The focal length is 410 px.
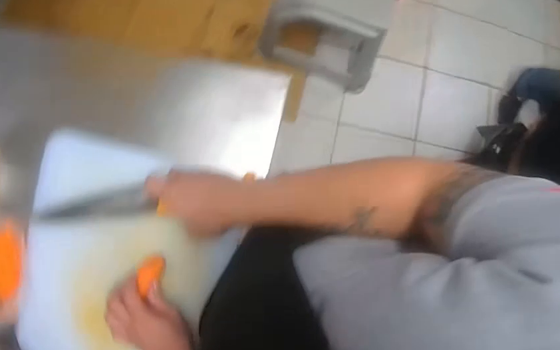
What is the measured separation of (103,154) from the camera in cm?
58.6

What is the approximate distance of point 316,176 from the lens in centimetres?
41.0

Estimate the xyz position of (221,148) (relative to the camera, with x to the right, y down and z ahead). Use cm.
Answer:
(-9.0, -4.0, 62.3)

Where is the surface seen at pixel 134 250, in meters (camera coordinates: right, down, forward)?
(-0.214, 0.114, 0.570)

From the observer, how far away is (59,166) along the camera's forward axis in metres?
0.571

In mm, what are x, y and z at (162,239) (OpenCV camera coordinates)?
(-171, 95, 575)

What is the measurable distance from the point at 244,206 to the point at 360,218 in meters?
0.134

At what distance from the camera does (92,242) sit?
566 mm

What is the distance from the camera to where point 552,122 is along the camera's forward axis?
0.943 meters

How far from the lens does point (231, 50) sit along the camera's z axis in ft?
4.982

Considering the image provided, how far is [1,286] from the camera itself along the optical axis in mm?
544

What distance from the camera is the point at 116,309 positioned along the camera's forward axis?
504mm

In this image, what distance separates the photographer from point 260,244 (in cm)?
55.4

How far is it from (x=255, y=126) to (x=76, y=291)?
385 mm
